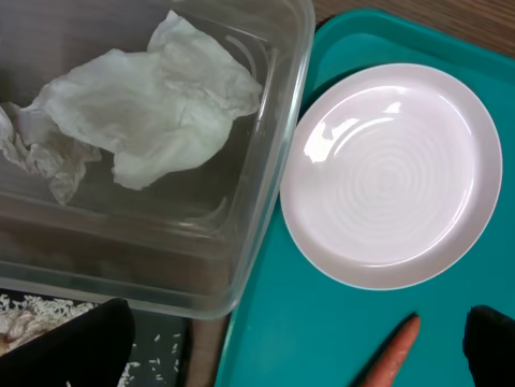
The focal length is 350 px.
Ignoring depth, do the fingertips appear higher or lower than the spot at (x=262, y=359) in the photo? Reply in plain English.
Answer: In the photo, the fingertips appear higher than the spot at (x=262, y=359).
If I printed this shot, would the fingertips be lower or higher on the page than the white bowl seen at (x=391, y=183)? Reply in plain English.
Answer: The fingertips are lower in the shot.
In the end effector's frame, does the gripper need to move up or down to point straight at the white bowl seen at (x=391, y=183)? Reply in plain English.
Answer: In the end effector's frame, pointing straight at the white bowl seen at (x=391, y=183) requires the gripper to move down.
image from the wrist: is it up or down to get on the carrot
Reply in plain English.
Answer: In this camera frame, the fingers aim at the carrot once they move down.
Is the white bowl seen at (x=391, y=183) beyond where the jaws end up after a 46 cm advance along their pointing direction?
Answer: No.
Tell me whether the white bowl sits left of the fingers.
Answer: No.
